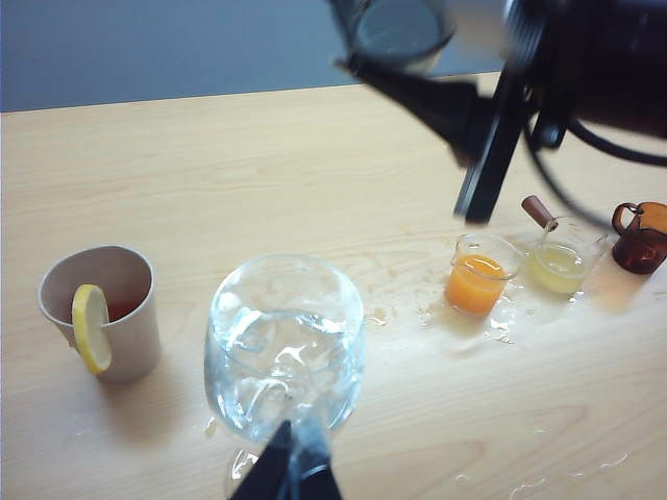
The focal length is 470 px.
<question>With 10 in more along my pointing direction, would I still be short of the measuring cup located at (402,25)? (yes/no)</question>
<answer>no</answer>
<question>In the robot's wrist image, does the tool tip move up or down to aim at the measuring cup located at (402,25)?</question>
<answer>up</answer>
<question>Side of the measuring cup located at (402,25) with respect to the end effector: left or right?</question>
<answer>right</answer>
